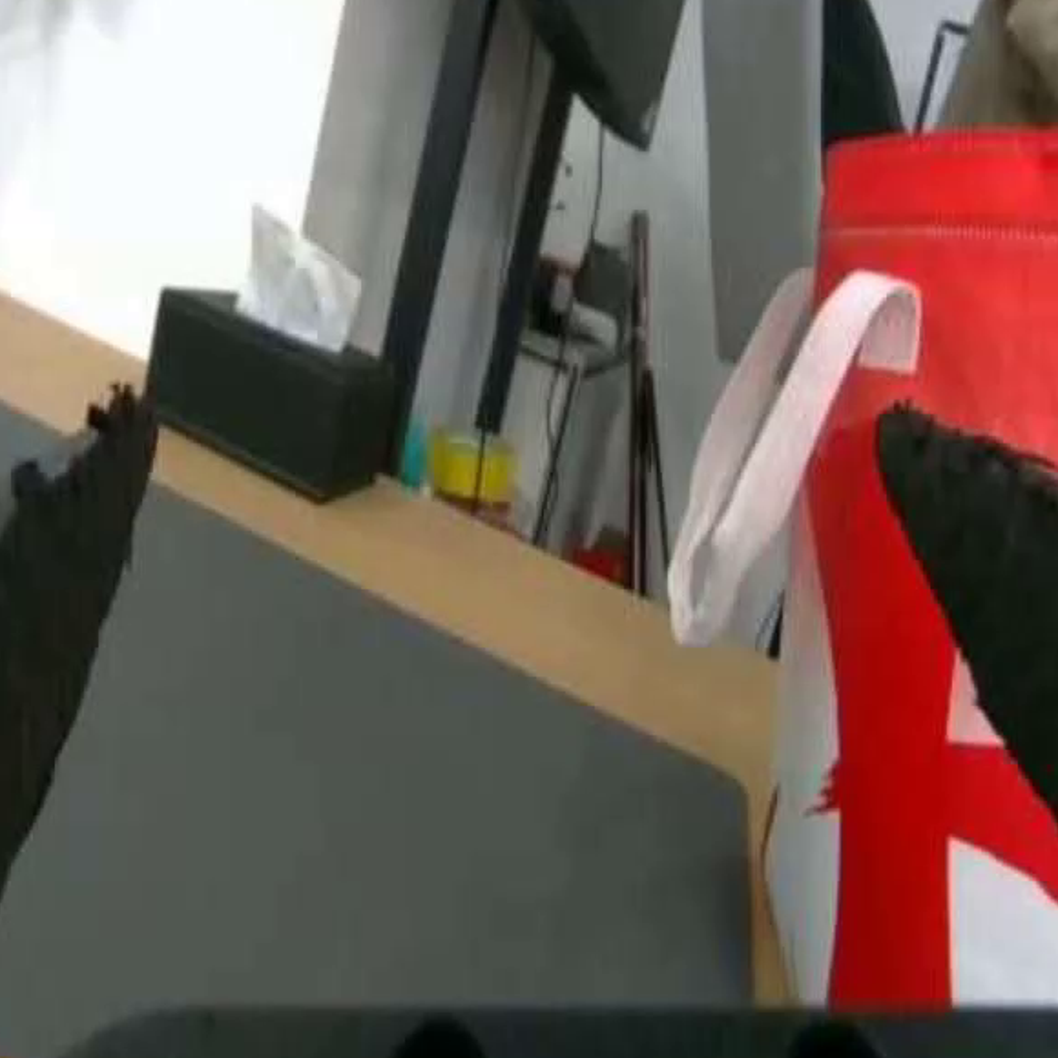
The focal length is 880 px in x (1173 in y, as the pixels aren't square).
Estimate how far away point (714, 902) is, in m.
0.469
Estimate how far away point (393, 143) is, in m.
1.115
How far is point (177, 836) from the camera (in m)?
0.379
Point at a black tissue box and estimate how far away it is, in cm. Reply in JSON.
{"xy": [287, 407], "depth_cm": 78.9}
